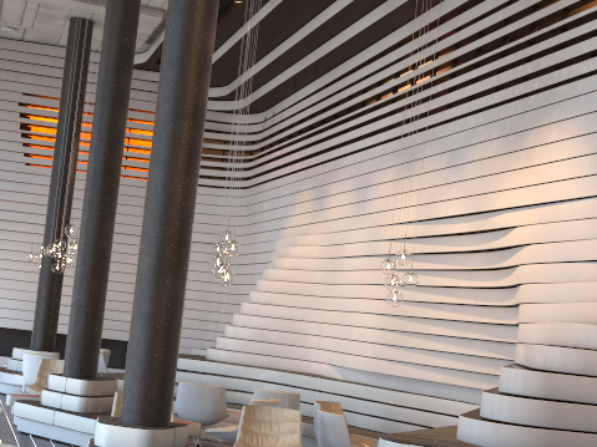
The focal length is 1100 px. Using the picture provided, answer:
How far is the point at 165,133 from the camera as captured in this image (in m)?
8.17

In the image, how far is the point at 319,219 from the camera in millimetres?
15849

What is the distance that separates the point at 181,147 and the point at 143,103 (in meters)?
13.0

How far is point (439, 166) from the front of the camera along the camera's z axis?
12026 mm

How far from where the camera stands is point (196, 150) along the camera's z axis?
824 centimetres

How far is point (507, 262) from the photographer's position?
10505 millimetres

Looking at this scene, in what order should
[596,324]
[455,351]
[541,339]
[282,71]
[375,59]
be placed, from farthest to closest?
[282,71] > [375,59] > [455,351] > [541,339] > [596,324]

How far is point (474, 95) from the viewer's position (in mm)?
11512

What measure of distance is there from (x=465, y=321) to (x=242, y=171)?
30.0ft

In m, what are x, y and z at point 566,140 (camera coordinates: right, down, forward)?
(2.32, -0.72, 9.48)

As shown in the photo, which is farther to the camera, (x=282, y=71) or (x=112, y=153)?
(x=282, y=71)

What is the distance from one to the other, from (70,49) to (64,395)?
7389 millimetres

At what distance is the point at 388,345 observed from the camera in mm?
13154

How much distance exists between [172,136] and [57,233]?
9.76 m

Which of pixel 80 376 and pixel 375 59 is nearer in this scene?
pixel 80 376

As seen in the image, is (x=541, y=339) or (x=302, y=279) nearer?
(x=541, y=339)

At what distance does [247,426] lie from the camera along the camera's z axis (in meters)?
10.3

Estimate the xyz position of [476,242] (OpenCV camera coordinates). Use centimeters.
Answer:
(182, 19, 1119)

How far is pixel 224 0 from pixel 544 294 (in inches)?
329

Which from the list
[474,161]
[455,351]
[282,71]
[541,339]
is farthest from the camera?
[282,71]

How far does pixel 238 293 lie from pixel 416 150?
7755 mm

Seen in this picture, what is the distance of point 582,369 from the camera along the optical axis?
7.34 m

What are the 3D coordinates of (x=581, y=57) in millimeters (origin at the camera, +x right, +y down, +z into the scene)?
(2467, -1441, 9592)
